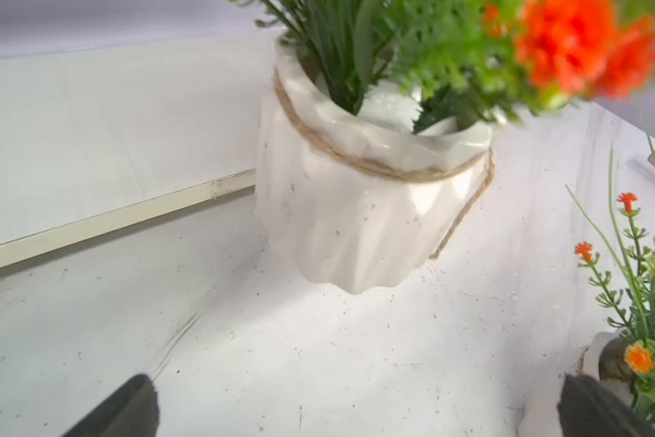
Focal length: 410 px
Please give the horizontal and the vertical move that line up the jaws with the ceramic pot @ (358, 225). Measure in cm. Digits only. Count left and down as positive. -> [0.4, -0.2]
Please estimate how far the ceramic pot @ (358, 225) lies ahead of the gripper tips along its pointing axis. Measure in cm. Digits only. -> 6.3
